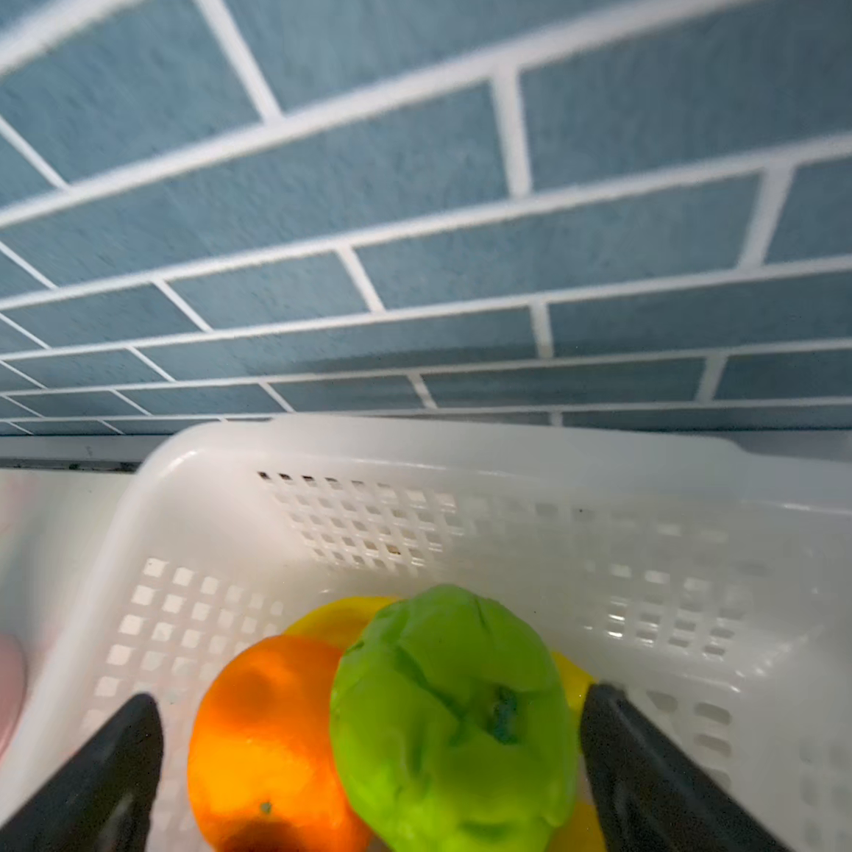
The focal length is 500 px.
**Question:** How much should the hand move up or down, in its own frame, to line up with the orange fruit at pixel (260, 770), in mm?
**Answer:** It's 77 millimeters down.

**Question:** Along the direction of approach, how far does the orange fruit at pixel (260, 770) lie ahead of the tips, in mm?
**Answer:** Something like 36 millimeters.

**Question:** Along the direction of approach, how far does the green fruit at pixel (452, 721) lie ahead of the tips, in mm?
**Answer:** Something like 15 millimeters.

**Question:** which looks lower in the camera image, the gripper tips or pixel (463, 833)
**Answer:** In the camera image, pixel (463, 833) appears lower than the gripper tips.

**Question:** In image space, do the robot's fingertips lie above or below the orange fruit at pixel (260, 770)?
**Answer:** In the 2D image, the robot's fingertips are above the orange fruit at pixel (260, 770).

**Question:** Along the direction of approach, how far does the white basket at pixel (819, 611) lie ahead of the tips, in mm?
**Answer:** Something like 37 millimeters.

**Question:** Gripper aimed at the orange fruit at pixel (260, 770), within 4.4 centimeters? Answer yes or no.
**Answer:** no

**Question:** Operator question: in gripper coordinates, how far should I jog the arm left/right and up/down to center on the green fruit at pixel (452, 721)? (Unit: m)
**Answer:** The gripper should go 0.022 meters right and 0.024 meters down.

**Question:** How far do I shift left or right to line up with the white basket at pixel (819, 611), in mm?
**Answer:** Best guess: 125 millimeters right.

